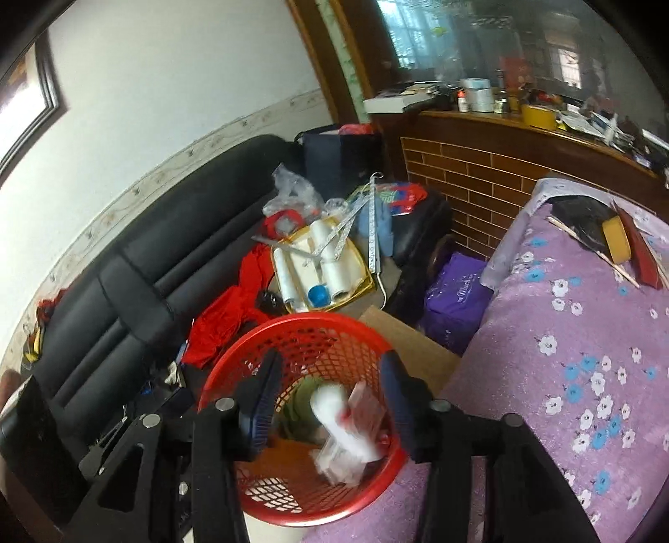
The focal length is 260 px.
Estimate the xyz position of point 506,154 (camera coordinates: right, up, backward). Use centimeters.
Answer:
(51.6, 39.3, -54.1)

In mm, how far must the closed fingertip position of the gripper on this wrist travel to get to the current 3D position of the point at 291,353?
177

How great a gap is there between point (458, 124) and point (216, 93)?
104.8cm

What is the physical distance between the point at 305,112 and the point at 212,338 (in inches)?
48.32

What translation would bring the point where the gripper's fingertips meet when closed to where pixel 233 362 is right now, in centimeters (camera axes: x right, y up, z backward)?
(-10.6, -4.4, -12.8)

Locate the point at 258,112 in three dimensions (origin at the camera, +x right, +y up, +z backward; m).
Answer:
(-0.358, 0.878, -1.021)

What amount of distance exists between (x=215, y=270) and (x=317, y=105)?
1.070 meters

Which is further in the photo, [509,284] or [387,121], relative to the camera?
[387,121]

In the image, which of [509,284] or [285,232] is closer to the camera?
[509,284]

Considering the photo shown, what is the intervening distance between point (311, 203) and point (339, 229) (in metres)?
0.178

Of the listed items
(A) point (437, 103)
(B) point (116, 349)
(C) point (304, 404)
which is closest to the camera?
(C) point (304, 404)

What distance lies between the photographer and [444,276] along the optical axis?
896 mm

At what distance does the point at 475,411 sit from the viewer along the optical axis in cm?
17.7

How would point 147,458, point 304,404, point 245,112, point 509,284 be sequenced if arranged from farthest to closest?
point 245,112 > point 304,404 > point 509,284 > point 147,458

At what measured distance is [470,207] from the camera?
31.39 inches

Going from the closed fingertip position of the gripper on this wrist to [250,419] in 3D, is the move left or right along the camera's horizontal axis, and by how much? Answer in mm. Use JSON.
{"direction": "left", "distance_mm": 27}

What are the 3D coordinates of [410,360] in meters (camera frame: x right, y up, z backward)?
(0.128, -0.113, -0.382)

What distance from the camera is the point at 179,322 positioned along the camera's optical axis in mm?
846

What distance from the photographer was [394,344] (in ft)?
1.344

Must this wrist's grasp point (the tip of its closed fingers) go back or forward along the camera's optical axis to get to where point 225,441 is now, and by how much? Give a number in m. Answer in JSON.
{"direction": "back", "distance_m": 0.064}

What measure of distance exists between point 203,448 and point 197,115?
129.1 centimetres

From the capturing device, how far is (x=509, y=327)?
0.709 ft

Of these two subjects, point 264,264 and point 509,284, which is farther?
point 264,264

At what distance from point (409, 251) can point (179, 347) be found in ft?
2.981

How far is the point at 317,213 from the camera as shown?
0.869 metres

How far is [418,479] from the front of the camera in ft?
0.503

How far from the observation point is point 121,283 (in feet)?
2.397
